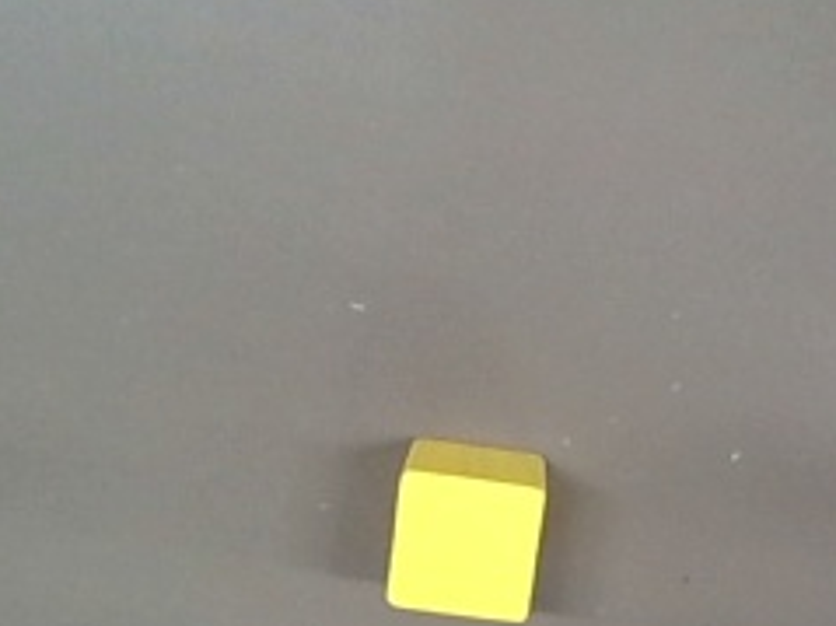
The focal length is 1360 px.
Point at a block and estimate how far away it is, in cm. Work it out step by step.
Position in the image: (466, 529)
Opposite edges: (456, 617), (479, 444)
Span in the image = √((479 - 456)² + (617 - 444)²) = 175 px
Actual span ≈ 6.3 cm
Depth = focal length · actual span / span in the image = 1360 · 6.3 / 175 = 49.0 cm
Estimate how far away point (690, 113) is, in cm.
48.3
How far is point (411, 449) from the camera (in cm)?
49.0
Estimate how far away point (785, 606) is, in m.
0.528
